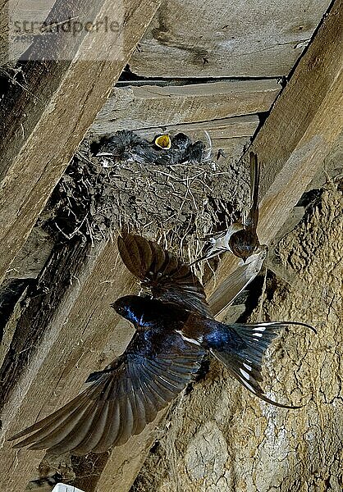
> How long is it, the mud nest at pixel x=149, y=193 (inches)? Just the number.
7.0
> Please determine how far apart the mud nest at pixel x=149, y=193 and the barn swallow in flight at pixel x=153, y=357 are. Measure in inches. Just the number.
6.0
